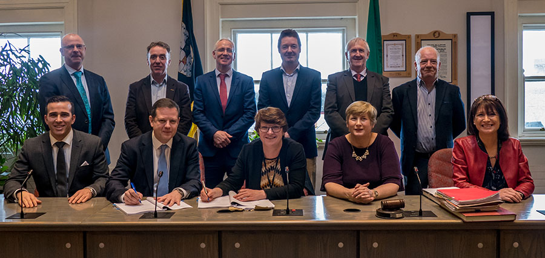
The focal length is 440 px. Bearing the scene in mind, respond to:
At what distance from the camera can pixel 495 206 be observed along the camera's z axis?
1922 millimetres

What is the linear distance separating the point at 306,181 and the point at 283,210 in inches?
27.7

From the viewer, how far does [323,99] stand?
450 centimetres

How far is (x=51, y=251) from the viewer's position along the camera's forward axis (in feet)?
6.27

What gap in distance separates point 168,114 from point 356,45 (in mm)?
1437

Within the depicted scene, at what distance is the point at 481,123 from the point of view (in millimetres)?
2525

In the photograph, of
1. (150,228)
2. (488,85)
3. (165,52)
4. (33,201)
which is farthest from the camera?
(488,85)

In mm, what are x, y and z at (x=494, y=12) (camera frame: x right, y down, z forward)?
(2129, -1118, 4262)

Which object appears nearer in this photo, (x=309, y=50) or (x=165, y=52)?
(x=165, y=52)

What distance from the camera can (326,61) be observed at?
4543 millimetres

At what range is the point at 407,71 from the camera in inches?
170

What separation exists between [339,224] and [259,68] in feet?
9.54

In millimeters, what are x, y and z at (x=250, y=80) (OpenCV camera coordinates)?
(-168, -365, 3371)

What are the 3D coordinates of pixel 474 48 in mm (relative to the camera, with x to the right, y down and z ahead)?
(1935, -775, 4258)

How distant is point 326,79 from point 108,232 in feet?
10.0

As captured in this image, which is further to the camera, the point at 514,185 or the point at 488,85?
the point at 488,85

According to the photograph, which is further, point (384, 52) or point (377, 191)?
point (384, 52)

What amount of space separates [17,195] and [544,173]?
14.6 ft

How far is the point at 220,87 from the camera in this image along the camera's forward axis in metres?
3.36

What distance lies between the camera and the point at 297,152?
2.60 m

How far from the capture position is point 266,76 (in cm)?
336

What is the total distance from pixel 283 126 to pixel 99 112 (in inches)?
59.9

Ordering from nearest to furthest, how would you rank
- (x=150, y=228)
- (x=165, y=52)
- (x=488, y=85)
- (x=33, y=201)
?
1. (x=150, y=228)
2. (x=33, y=201)
3. (x=165, y=52)
4. (x=488, y=85)
